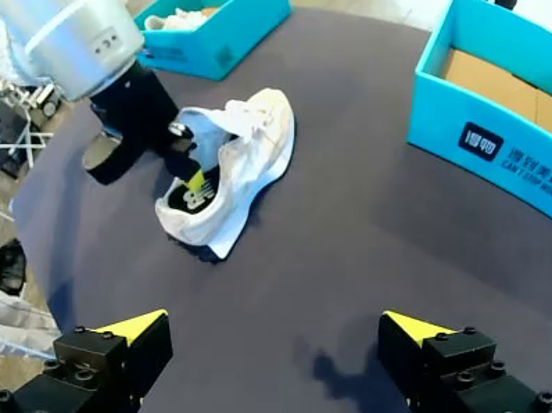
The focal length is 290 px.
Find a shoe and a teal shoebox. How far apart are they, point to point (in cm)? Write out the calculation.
Shoe: at (243, 150), depth: about 37.5 cm
Teal shoebox: at (251, 0), depth: about 52.5 cm
Difference across the image: about 38.7 cm
Depth difference = 52.5 - 37.5 = 15.0 cm
Distance = sqrt(difference across the image^2 + depth difference^2) = sqrt(38.7^2 + 15.0^2) = 41.5 cm
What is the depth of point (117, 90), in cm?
22.4
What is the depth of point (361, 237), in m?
0.38
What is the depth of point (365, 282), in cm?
35.3
